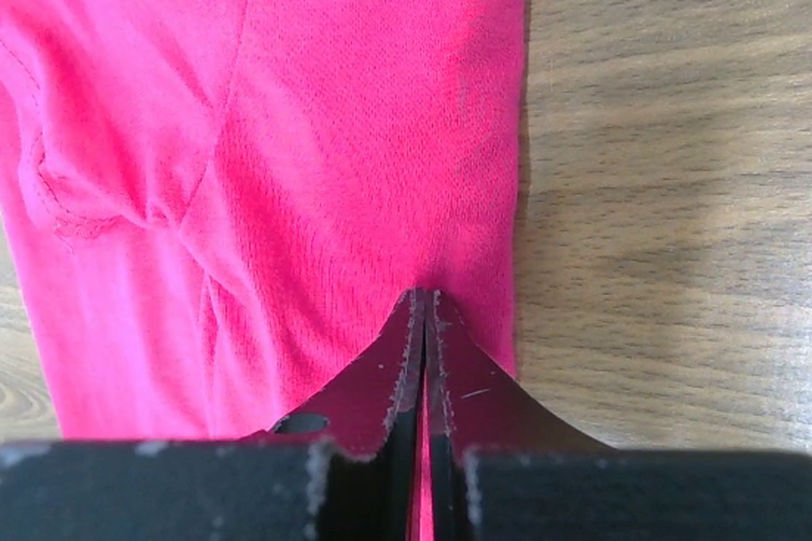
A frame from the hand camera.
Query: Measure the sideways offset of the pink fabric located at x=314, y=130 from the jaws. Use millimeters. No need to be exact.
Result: About 23 millimeters left, I think.
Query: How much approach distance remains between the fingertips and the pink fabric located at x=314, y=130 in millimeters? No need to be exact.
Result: 37 millimeters.
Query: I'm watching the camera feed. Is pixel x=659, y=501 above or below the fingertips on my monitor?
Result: Pixel x=659, y=501 appears below the fingertips in the camera image.
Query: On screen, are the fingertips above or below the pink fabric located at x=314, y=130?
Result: The fingertips appear below the pink fabric located at x=314, y=130 in the image.
